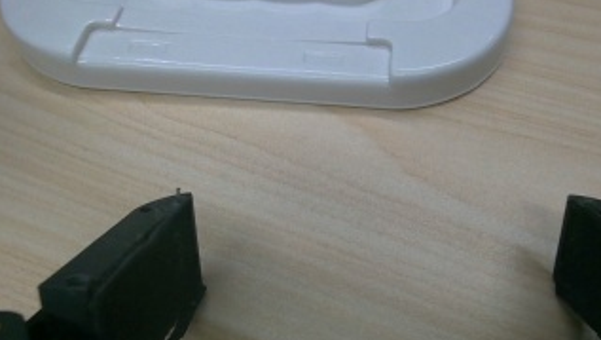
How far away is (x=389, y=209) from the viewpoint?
0.351ft

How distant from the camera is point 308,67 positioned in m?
0.120

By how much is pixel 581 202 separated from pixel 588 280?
1.5 cm

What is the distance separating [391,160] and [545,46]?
7.0 cm

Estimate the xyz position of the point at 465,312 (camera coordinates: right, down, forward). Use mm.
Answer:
(39, 33, 92)

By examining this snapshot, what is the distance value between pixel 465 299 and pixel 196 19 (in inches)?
4.59

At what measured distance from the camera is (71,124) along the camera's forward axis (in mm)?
131

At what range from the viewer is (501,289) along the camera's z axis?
9.4cm

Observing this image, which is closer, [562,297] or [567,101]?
[562,297]

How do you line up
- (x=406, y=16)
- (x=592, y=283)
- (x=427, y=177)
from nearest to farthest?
1. (x=592, y=283)
2. (x=427, y=177)
3. (x=406, y=16)

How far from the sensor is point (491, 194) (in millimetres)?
106

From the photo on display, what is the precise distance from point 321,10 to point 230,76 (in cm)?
4.0

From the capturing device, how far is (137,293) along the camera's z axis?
0.215ft

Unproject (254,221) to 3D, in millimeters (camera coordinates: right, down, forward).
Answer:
(-12, 13, 109)

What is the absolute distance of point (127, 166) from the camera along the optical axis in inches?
4.78

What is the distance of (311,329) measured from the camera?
9.4 centimetres

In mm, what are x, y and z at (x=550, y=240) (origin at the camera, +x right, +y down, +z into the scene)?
(64, 18, 99)

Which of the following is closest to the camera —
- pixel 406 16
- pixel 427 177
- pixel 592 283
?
pixel 592 283

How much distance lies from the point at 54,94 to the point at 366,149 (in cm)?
10.0

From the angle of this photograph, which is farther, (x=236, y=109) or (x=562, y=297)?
(x=236, y=109)

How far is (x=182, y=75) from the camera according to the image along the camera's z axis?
0.412 ft

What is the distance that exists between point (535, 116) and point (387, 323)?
0.076 metres
